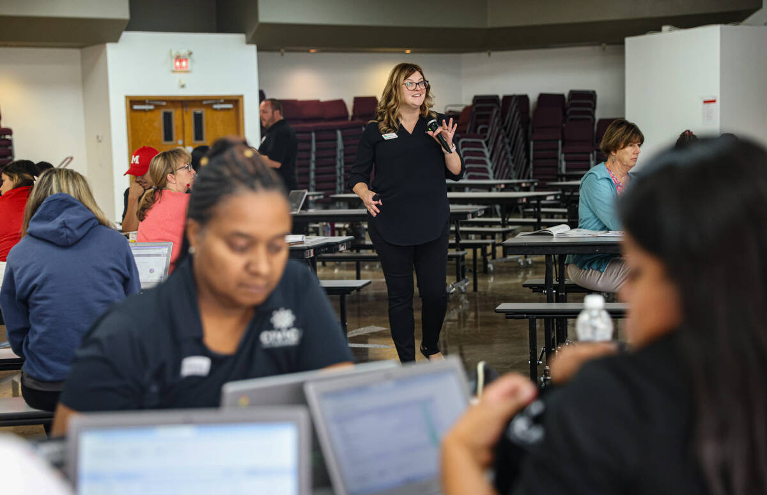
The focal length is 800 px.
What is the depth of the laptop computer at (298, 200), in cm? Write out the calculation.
Edge pixels: (298, 189), (298, 212)
Actual size: about 19.0 cm
Size in the image = 212 - 189 = 23 px
Depth = focal length * actual size / size in the image = 800 * 19.0 / 23 = 660.9 cm
